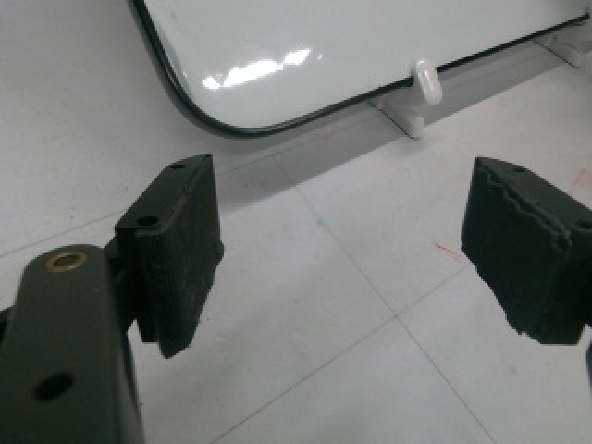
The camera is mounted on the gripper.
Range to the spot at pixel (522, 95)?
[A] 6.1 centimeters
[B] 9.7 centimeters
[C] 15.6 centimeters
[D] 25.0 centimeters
D
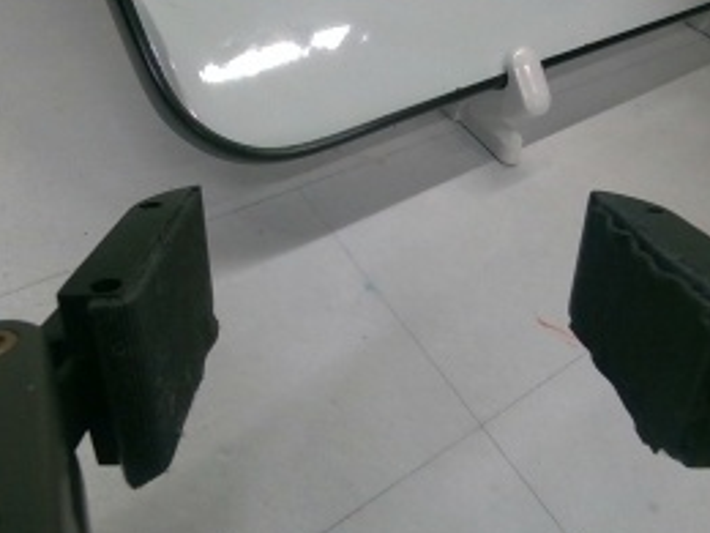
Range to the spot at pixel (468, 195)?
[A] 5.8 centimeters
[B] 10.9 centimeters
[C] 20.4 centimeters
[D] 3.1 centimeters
C
